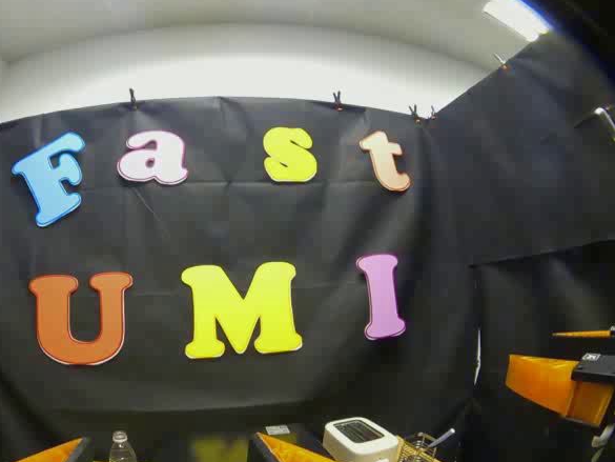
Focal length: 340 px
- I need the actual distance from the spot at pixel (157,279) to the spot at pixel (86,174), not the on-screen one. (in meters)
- 0.427 meters.
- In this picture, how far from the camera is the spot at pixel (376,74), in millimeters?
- 1528 millimeters.
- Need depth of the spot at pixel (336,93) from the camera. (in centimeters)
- 127.8 centimeters.
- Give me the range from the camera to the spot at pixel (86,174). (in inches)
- 32.4 inches.
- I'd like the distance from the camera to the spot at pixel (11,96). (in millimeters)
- 1080 millimeters.
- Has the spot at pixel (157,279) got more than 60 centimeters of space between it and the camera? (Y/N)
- Y.
